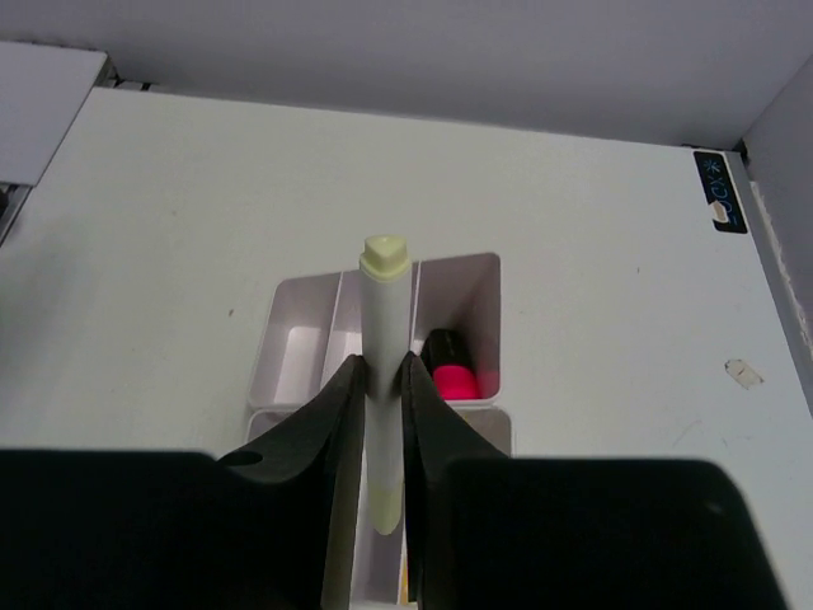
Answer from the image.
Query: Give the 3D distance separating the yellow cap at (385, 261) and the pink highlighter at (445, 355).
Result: 22.5cm.
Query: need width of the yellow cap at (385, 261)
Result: 1.2cm.
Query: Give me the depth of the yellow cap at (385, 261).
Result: 12.4cm.
